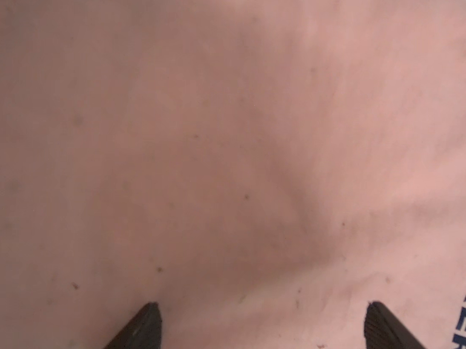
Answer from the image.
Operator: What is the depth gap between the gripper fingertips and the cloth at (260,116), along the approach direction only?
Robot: 38 mm
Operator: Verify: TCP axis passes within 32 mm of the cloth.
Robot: no
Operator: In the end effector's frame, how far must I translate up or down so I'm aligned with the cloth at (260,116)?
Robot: up 53 mm
